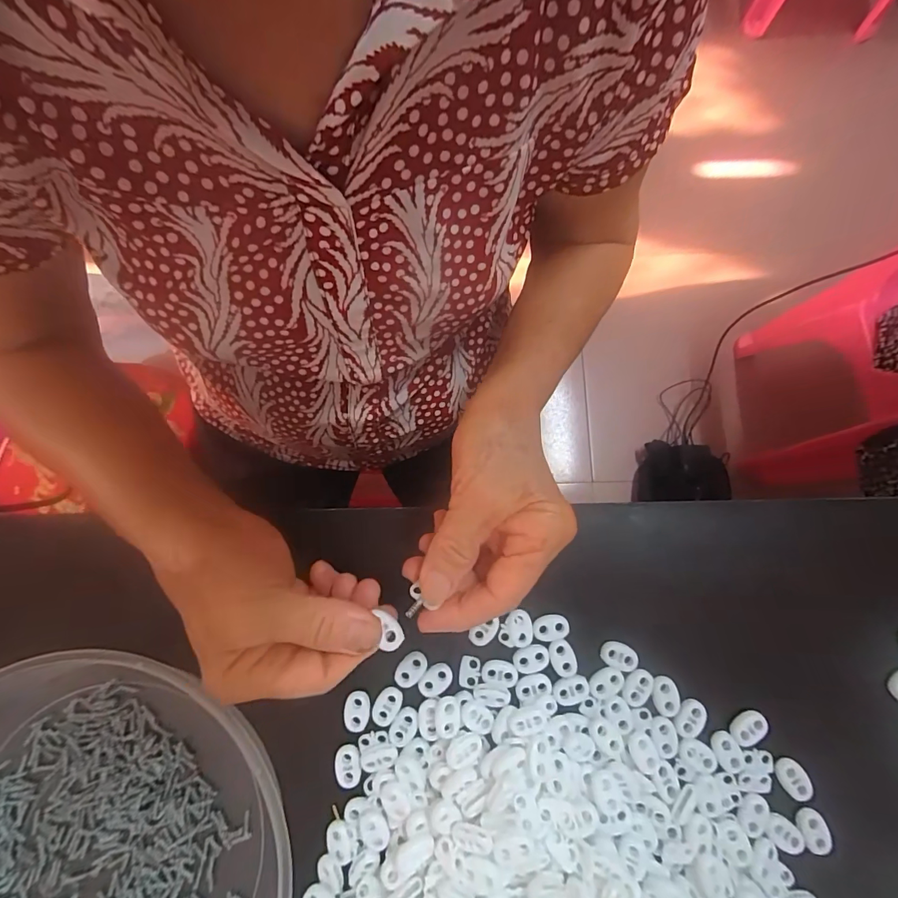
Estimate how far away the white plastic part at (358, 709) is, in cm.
26.7
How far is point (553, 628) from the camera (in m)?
0.271
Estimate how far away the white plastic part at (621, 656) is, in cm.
26.9
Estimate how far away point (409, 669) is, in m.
0.269
